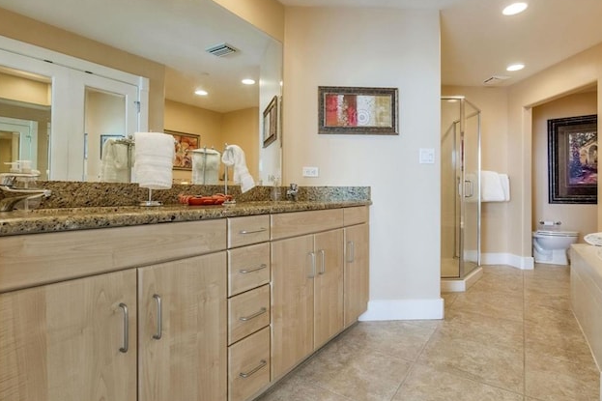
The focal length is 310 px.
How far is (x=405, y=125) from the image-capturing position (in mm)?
2389

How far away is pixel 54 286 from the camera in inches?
29.6

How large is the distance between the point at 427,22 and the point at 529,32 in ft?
3.60

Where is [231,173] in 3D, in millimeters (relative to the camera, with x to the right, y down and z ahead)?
(-441, -172, 1974)

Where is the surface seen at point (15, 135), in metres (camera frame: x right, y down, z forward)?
(-1.05, -0.24, 1.14)

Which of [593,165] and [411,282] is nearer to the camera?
[411,282]

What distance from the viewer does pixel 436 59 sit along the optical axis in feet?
7.85

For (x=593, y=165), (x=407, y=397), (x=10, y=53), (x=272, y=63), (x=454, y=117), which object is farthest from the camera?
(x=593, y=165)

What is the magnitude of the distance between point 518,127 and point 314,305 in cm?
381

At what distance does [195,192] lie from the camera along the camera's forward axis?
176 centimetres

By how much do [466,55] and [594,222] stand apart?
9.71 ft

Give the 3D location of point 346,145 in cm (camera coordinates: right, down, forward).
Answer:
(34, -42, 238)

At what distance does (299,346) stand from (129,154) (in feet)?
4.10

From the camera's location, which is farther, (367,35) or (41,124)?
(367,35)

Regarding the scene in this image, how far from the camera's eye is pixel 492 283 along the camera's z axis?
3319 millimetres

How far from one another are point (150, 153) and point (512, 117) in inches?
174

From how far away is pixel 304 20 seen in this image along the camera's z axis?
7.71 feet

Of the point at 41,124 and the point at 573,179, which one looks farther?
the point at 573,179

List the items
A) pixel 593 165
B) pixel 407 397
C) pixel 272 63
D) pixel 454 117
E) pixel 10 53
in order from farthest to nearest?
pixel 593 165 > pixel 454 117 > pixel 272 63 > pixel 407 397 > pixel 10 53

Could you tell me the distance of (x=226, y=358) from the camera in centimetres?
118

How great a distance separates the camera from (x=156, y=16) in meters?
1.59

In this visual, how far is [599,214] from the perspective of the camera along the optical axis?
120 inches

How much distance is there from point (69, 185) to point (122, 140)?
0.31m
